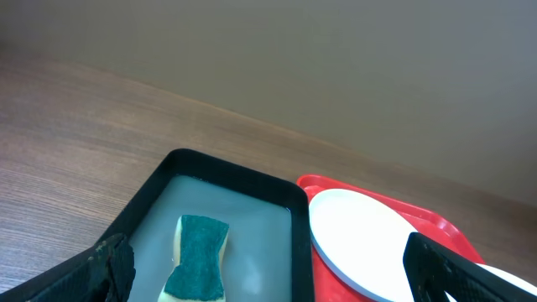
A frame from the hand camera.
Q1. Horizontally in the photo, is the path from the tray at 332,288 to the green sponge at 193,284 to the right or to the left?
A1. left

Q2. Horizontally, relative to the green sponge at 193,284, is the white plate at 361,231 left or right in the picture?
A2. right

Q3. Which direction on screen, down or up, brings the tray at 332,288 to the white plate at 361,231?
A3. up

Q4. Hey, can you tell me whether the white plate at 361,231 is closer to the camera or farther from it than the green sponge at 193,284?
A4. farther

